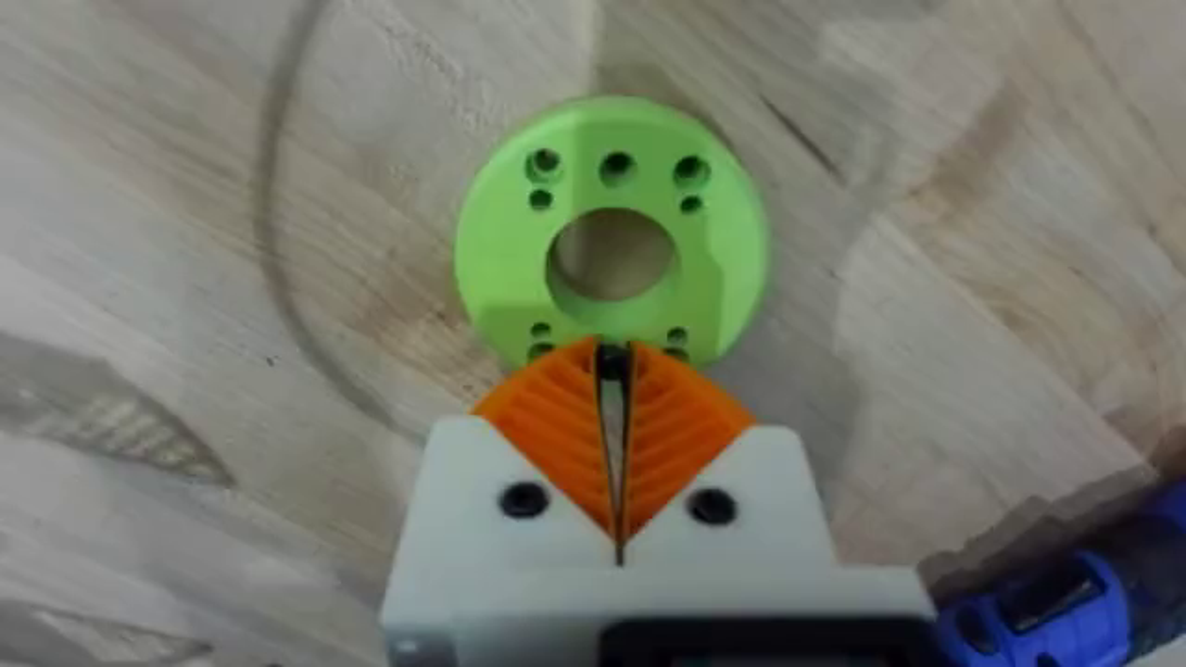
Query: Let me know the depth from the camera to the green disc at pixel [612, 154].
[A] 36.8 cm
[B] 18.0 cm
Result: [B]
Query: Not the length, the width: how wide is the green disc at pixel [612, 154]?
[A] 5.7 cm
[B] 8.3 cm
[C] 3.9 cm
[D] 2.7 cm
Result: [B]
